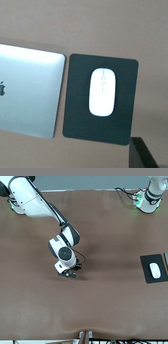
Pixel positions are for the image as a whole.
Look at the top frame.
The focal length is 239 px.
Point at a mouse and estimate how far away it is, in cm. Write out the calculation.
Location: (102, 91)
Edge pixels: (100, 116), (103, 68)
Size in the image = √((103 − 100)² + (116 − 68)²) = 48 px
Real size ≈ 11.2 cm
Distance = focal length × real size / size in the image = 239 × 11.2 / 48 = 55.8 cm
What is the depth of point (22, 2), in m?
0.59
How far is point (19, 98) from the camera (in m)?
0.59
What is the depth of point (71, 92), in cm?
58.2
